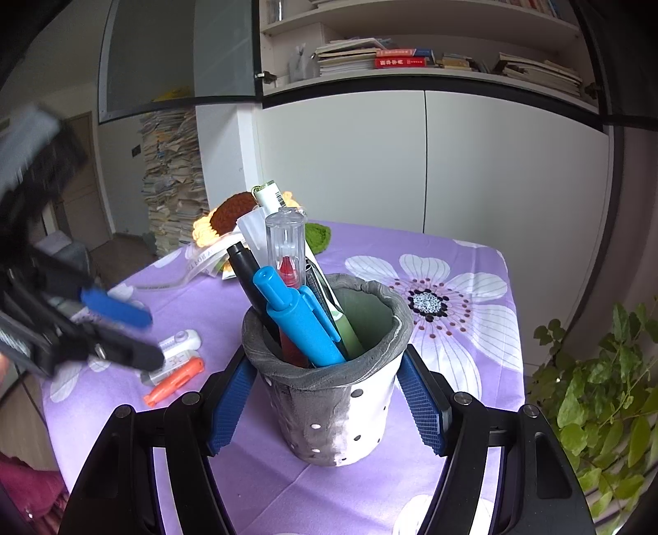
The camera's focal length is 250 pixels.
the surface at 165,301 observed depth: 0.296 m
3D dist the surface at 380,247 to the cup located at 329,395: 0.338 m
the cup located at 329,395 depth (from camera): 0.081 m
